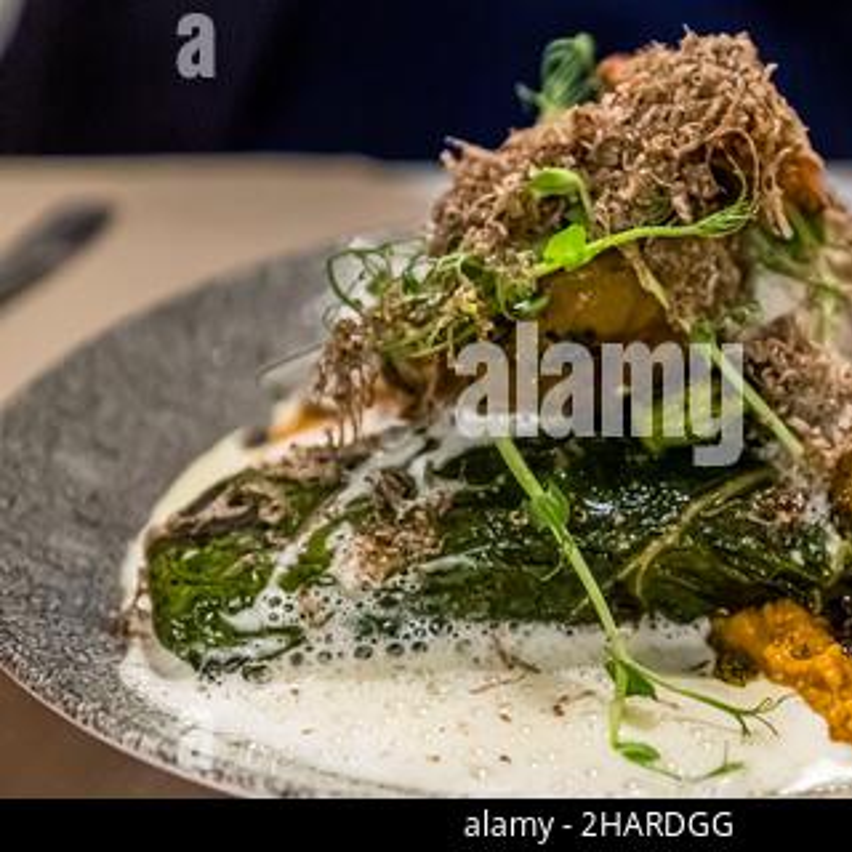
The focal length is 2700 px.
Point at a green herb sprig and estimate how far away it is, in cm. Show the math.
Position in the image: (616, 642)
Opposite edges: (496, 443), (712, 776)
Span in pixels = sqrt((712 - 496)^2 + (776 - 443)^2) = 397 px
Physical span ≈ 5.9 cm
Distance = focal length * physical span / span in pixels = 2700 * 5.9 / 397 = 40.1 cm
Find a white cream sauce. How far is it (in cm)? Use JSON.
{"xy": [552, 690], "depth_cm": 40.8}
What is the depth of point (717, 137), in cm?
41.0
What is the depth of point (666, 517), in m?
0.424
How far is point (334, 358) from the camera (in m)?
0.422
